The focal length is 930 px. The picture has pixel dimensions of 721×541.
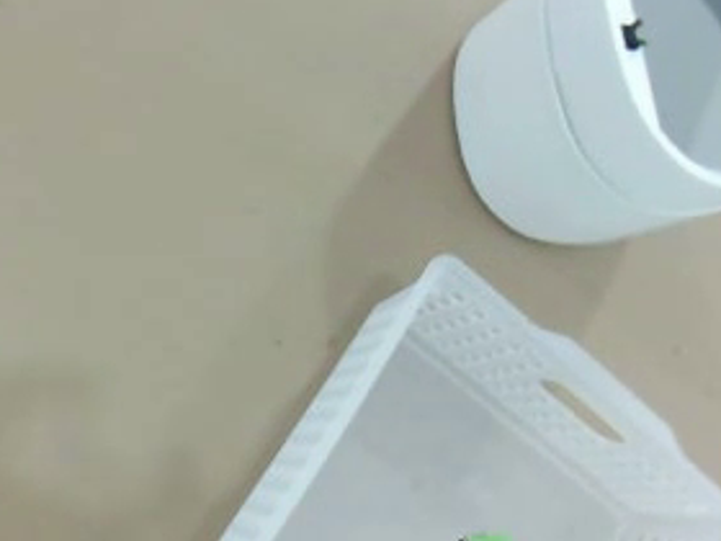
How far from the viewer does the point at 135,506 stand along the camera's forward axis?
1.292 feet

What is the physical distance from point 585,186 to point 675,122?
99mm

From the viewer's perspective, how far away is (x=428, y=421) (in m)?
0.45

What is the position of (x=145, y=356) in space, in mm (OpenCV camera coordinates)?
(-94, 38, 405)

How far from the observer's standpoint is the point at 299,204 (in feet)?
1.46

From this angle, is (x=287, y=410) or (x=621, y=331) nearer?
(x=287, y=410)

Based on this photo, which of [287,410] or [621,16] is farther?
[287,410]

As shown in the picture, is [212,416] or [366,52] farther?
[366,52]

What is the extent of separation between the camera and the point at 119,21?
0.42m

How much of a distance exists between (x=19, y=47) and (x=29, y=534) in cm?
22.0

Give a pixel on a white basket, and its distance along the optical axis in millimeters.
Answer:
(588, 408), 451 millimeters

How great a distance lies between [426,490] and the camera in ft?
1.47

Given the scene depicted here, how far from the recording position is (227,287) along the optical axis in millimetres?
425

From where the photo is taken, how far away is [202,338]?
0.42 m

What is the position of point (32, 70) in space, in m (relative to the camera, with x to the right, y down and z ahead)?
(-0.148, -0.093, 0.404)

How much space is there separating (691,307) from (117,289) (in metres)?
0.33

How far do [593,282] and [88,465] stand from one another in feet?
0.93

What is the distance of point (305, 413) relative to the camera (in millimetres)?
423
